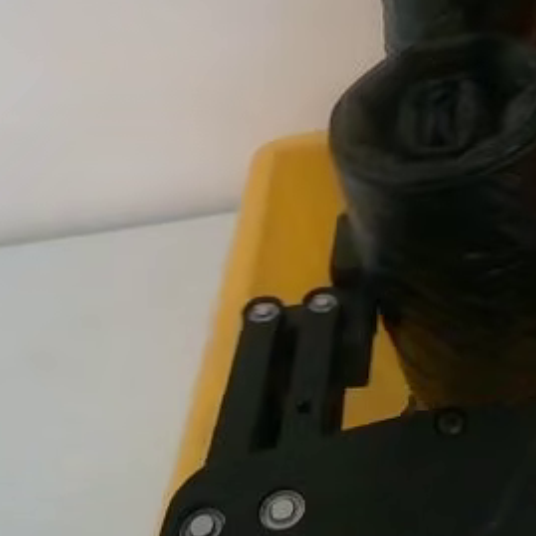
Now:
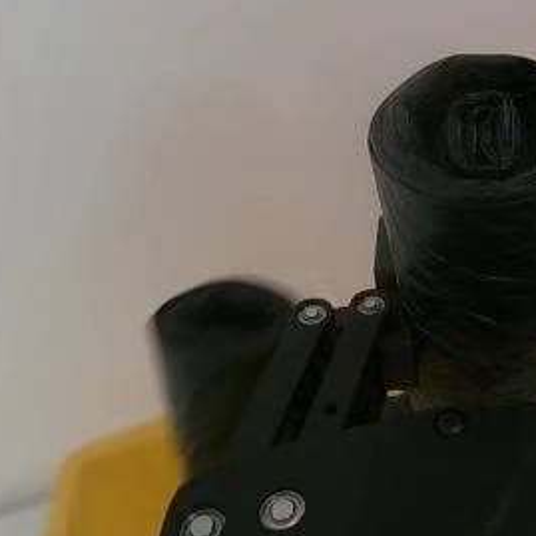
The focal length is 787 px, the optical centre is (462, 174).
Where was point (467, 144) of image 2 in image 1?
moved
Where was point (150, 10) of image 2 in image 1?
out of view
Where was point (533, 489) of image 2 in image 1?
on the gripper
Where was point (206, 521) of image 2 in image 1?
on the gripper
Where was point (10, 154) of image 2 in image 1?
out of view
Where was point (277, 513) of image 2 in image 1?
on the gripper
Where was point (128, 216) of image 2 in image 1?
out of view
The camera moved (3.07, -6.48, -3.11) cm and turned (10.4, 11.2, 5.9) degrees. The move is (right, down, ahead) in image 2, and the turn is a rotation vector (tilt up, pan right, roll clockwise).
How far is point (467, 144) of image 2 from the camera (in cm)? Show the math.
Same point in image 1: it moved, so can't triangulate
Depth ≈ 14.8 cm
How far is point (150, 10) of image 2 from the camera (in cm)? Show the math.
Same point in image 1: out of view, so can't triangulate
Depth ≈ 35.4 cm
